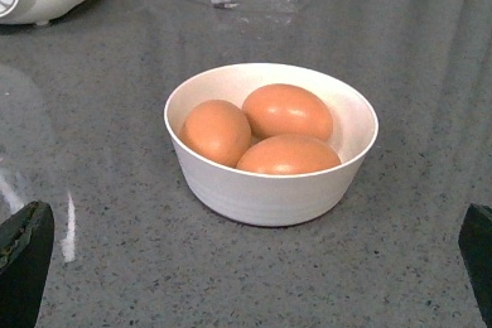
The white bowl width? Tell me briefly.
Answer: Roughly 10.5 cm.
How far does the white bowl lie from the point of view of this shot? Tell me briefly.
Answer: Looks like 25.0 cm.
